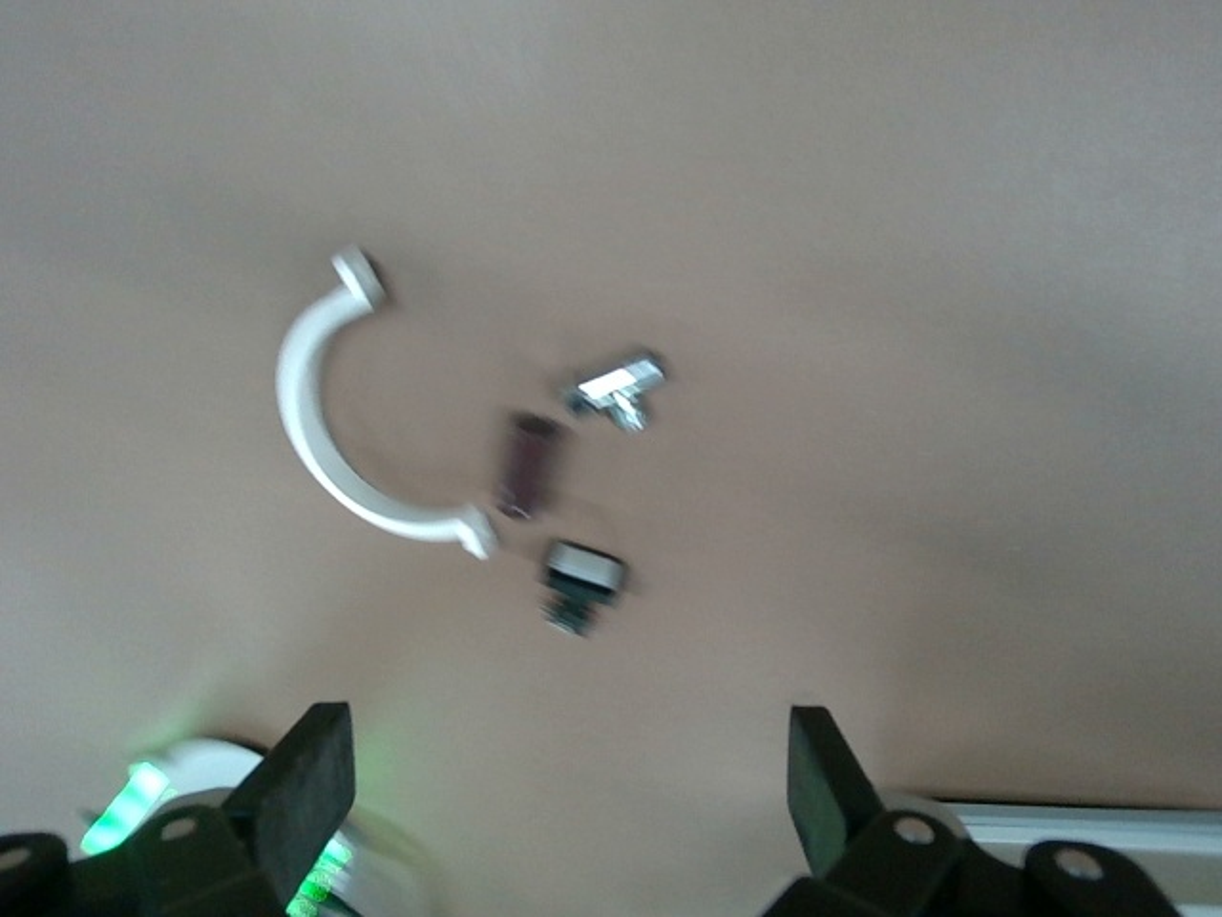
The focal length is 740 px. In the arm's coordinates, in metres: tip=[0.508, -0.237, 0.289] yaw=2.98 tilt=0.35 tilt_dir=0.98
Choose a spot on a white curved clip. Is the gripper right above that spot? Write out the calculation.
White curved clip: at (298, 371)
Spot straight below the gripper: (672, 373)
Offset right in the image ≈ -0.229 m
Offset up in the image ≈ 0.002 m
Image right, in the arm's axes = (cos(yaw), sin(yaw)) = (cos(2.98), sin(2.98)) = (-0.987, 0.161)
Image up, in the arm's axes = (-sin(yaw), cos(yaw)) = (-0.161, -0.987)
Move = offset right × image right + offset up × image up = -0.229 × (-0.987, 0.161) + 0.002 × (-0.161, -0.987) = (0.226, -0.039) m
Goal = tip + move = (0.508, -0.237) + (0.226, -0.039) = (0.734, -0.276) m
Length of the move = √(0.226² + (-0.039)²) = 0.229 m
Lined up (within 0.02 m)? 0.229 ≥ 0.02, so no
